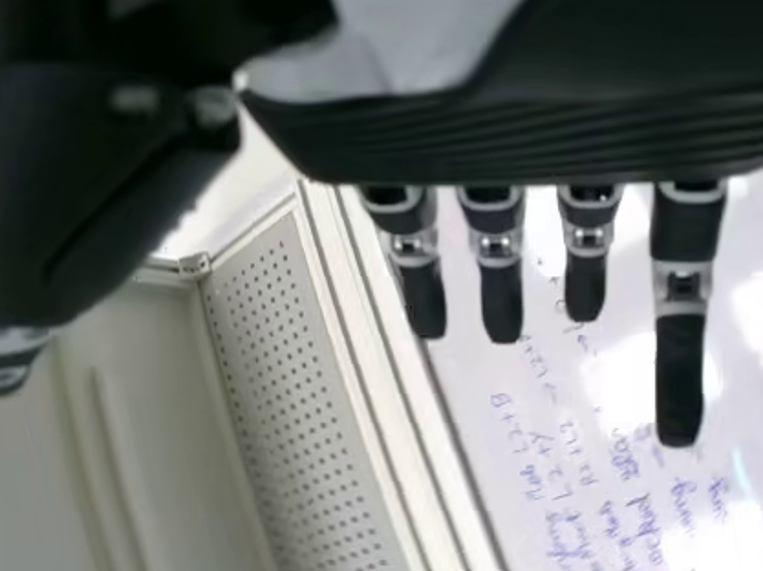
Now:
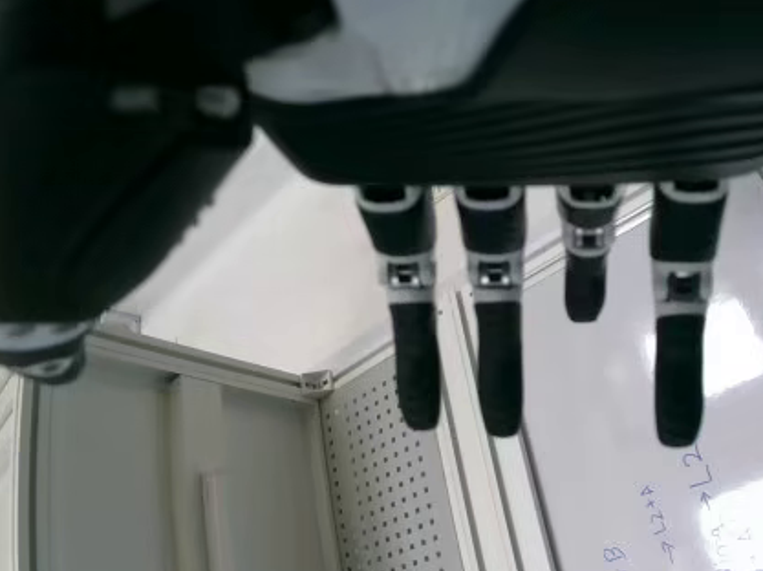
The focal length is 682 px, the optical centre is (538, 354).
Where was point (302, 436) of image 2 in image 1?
[186, 322]
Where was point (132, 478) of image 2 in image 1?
[27, 383]
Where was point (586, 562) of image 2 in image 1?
[475, 410]
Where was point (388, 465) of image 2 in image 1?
[274, 338]
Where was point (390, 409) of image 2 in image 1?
[270, 283]
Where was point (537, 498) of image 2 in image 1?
[422, 354]
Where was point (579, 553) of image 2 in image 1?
[467, 402]
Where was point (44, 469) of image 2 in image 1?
out of view
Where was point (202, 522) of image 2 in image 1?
[100, 417]
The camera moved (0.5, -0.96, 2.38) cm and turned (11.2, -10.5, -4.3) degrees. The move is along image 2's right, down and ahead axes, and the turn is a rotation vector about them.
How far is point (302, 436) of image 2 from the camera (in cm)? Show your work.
Match in image 1: (186, 322)
Lens distortion: too large to triangulate
Depth ≈ 70.0 cm
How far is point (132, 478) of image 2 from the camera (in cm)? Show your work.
Match in image 1: (27, 383)
Lens distortion: too large to triangulate
Depth ≈ 50.9 cm
